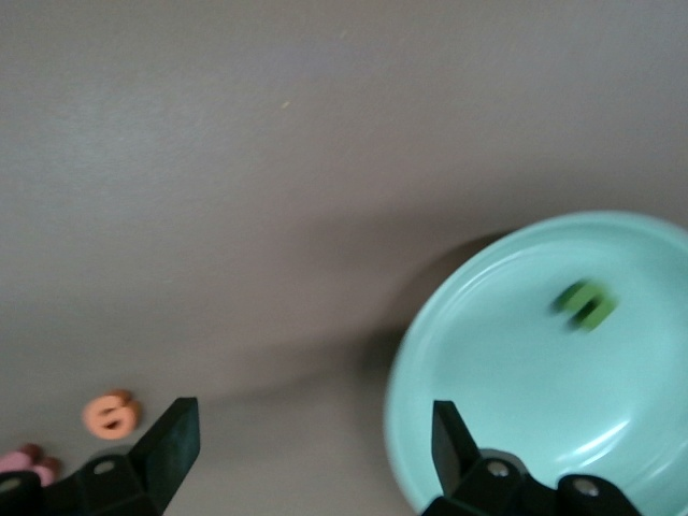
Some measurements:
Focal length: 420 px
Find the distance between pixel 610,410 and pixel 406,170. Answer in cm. 18.5 centimetres.
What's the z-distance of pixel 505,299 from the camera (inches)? 8.9 inches.
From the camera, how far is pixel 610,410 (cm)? 24.2 centimetres.
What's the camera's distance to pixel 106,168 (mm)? 212 millimetres.
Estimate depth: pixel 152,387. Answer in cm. 23.4 centimetres.
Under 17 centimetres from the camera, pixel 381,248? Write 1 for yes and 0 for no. 0
